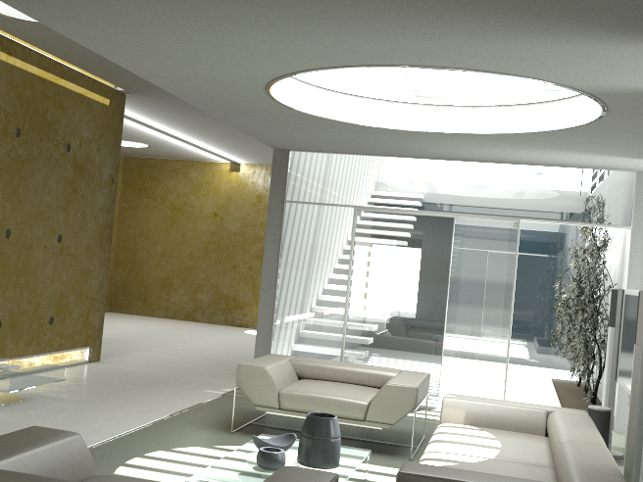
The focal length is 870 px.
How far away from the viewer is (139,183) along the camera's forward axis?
59.0 ft

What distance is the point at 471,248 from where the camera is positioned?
939 centimetres

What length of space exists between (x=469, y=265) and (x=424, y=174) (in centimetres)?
110

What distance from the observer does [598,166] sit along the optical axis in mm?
9020

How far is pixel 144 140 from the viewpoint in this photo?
15.2 metres

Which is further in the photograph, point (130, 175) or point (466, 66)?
point (130, 175)

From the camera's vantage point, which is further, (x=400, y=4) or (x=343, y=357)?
(x=343, y=357)

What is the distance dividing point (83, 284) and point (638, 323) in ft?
21.3

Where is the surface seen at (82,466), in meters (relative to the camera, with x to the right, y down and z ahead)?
(-1.07, 1.01, 3.85)

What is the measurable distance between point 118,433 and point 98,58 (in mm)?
3965

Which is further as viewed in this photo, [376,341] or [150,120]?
[150,120]

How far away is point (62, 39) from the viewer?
800 cm

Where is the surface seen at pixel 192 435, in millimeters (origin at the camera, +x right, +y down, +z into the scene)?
(-1020, 1538, 6841)

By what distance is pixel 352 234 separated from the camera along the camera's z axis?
31.6ft

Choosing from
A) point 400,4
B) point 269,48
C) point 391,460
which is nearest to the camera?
point 400,4

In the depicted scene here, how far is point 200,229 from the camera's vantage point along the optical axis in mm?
17654

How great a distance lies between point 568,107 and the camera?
694 centimetres

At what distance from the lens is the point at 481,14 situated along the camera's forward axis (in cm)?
415

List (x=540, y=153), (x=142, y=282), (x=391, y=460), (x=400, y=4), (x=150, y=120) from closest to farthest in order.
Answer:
(x=400, y=4)
(x=391, y=460)
(x=540, y=153)
(x=150, y=120)
(x=142, y=282)

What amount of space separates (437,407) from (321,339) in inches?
57.6

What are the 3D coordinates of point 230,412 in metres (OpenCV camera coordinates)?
(-0.84, 1.58, 7.97)

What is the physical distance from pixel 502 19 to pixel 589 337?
6.54 metres

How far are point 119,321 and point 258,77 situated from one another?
10.9 meters
